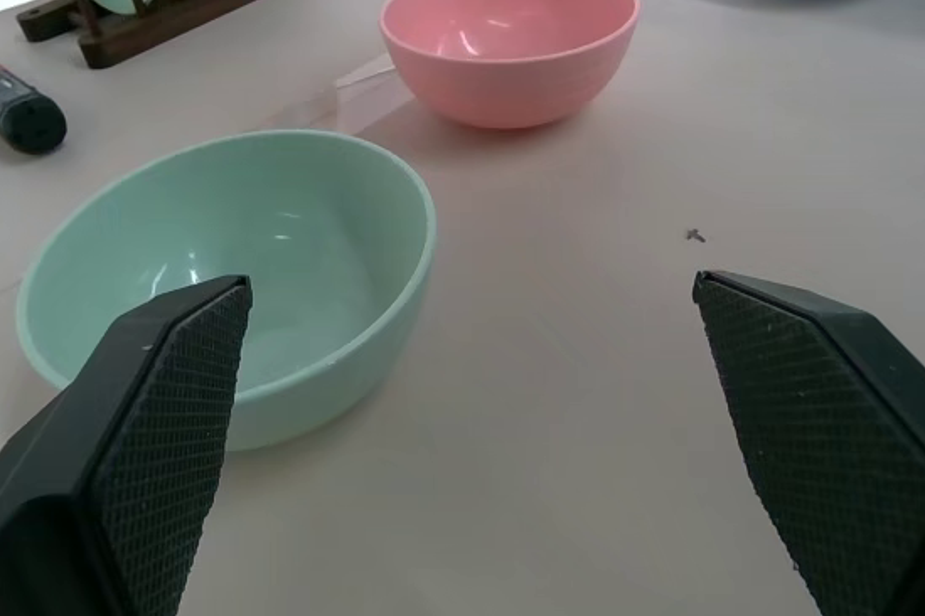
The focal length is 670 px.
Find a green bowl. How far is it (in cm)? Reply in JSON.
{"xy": [319, 214], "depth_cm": 26.9}
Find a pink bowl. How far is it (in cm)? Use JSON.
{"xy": [506, 46], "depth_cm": 39.1}
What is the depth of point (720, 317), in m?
0.097
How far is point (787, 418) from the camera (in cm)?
7.9
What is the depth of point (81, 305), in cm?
22.5
